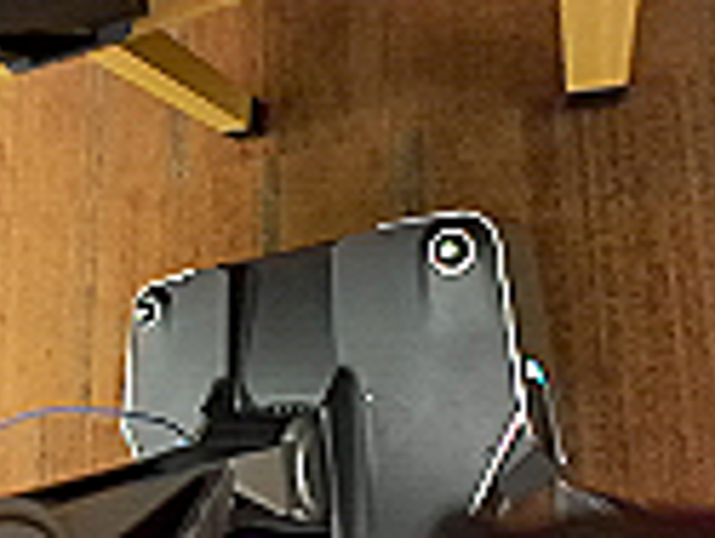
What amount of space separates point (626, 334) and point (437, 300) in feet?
1.146

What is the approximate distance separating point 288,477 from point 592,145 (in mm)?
671

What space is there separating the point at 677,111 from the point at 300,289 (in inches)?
24.01

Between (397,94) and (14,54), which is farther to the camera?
(397,94)

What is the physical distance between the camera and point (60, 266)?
1413 mm

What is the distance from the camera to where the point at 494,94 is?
91.8 cm

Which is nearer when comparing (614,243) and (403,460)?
(403,460)

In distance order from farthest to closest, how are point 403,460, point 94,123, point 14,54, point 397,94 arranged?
point 94,123
point 397,94
point 403,460
point 14,54

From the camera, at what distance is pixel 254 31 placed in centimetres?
117.9

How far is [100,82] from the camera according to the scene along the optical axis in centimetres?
141.4

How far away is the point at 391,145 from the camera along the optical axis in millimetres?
992

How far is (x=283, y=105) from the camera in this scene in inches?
43.92

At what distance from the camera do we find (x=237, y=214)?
1.140 metres

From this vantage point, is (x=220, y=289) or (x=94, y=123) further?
(x=94, y=123)

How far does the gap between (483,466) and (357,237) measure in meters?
0.316

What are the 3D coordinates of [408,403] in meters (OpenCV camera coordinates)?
(0.060, 0.160, 0.619)

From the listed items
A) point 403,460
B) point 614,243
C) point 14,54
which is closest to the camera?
point 14,54

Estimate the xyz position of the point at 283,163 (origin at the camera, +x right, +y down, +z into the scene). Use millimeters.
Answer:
(-160, -227, 1098)

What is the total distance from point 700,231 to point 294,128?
740 mm

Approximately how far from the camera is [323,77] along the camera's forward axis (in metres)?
1.079

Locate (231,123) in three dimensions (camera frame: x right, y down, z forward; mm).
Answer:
(-257, -298, 1035)

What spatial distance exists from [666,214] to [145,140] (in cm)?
115.0

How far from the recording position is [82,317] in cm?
134.3
